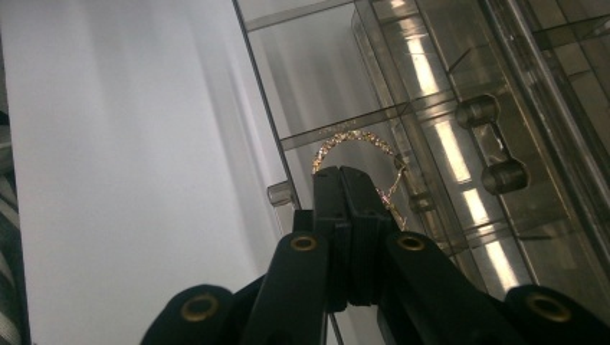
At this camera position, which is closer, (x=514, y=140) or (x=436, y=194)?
(x=514, y=140)

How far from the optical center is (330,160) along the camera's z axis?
19.7 centimetres

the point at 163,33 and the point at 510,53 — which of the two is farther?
the point at 163,33

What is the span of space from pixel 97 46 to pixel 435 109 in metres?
0.211

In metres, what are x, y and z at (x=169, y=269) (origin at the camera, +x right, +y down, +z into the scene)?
(-0.076, 0.055, 0.175)

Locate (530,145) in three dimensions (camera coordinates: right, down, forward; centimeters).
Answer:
(7.4, -0.9, 10.1)

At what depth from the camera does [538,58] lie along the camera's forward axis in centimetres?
9.7

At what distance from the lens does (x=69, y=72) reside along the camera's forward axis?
0.645 feet

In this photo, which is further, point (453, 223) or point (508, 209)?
point (453, 223)

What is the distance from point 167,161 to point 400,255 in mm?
164

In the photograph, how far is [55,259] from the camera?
0.564 feet

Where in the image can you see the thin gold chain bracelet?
[358, 137]

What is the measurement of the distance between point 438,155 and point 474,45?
0.181 feet

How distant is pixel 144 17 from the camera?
20.9 cm

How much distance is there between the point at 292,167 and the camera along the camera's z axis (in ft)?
0.635

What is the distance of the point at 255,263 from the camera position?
179mm

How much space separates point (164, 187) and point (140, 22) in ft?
0.379

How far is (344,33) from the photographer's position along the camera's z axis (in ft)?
0.715
